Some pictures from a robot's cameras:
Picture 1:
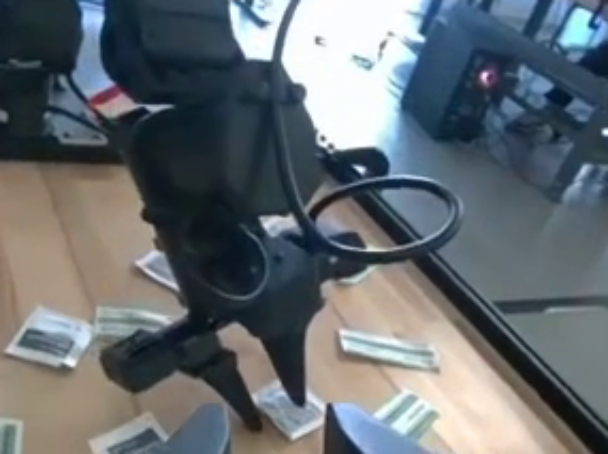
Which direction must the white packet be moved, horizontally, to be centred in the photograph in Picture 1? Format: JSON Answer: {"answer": "right"}
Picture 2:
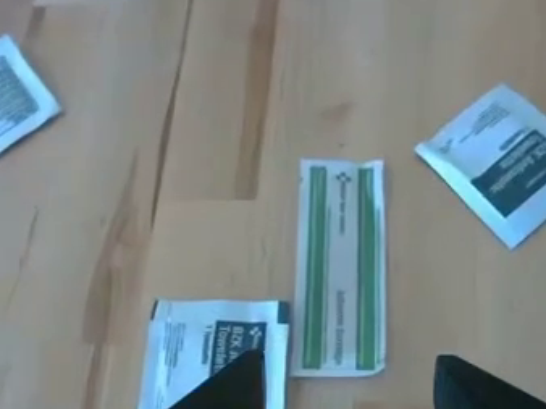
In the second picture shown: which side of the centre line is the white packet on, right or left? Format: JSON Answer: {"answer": "right"}
